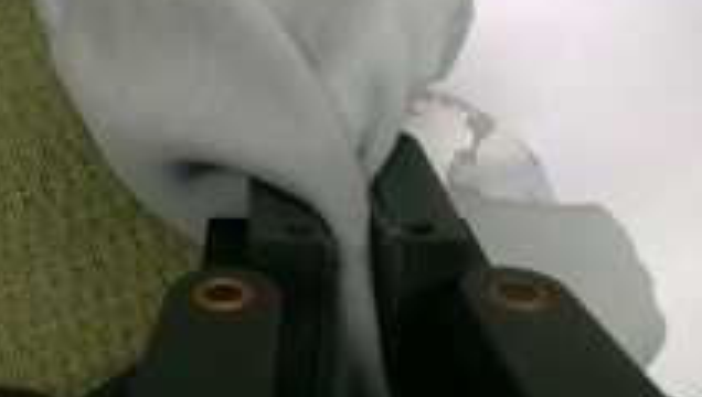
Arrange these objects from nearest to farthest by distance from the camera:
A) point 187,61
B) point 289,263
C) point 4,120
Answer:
point 289,263
point 187,61
point 4,120

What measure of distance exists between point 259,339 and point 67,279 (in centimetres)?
35.0

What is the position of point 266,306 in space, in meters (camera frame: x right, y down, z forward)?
(-0.009, 0.011, 0.073)

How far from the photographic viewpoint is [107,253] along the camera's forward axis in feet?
1.271

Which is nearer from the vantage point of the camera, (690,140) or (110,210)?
(110,210)

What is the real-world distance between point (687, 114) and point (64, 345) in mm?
390

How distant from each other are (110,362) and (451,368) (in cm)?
34.9

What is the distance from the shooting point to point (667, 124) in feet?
1.502

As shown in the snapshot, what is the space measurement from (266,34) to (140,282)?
12.68 inches

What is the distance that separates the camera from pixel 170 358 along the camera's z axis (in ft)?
0.210

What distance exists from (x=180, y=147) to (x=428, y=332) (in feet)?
0.149

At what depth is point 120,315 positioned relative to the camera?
15.36 inches

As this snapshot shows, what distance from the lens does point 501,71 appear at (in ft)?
1.432

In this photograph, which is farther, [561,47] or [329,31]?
[561,47]

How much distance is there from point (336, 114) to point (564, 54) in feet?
1.239

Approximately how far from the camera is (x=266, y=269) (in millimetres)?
84

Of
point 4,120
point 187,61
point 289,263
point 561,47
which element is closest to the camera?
point 289,263

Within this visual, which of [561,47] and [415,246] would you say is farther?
[561,47]

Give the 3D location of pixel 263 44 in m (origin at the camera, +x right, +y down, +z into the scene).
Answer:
(-0.012, -0.021, 0.096)

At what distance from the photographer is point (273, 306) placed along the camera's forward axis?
0.073 metres

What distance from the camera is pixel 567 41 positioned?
0.443m

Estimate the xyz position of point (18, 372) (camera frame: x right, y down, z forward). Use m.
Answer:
(-0.183, 0.096, 0.381)

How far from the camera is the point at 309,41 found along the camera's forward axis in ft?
0.335
